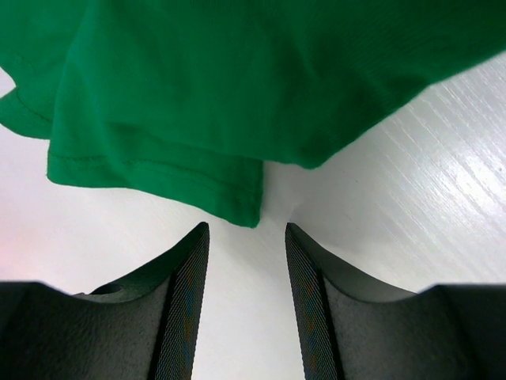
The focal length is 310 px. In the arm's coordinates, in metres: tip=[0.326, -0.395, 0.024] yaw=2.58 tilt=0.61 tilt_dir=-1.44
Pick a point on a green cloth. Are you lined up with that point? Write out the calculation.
Green cloth: pixel (164, 98)
Where the gripper would land if lowered vertically: (249, 226)
Gap right in the picture ≈ -0.037 m
Gap up in the picture ≈ 0.059 m
Picture right, in the arm's axes = (cos(yaw), sin(yaw)) = (cos(2.58), sin(2.58)) = (-0.846, 0.533)
Picture up, in the arm's axes = (-sin(yaw), cos(yaw)) = (-0.533, -0.846)
Move = gap right · picture right + gap up · picture up = -0.037 · (-0.846, 0.533) + 0.059 · (-0.533, -0.846) = (0.000, -0.070) m
Target = tip + move = (0.326, -0.395) + (0.000, -0.070) = (0.326, -0.465) m
Distance to move = √(0.000² + (-0.070)²) = 0.070 m
Lined up (within 0.02 m)? 0.070 ≥ 0.02, so no
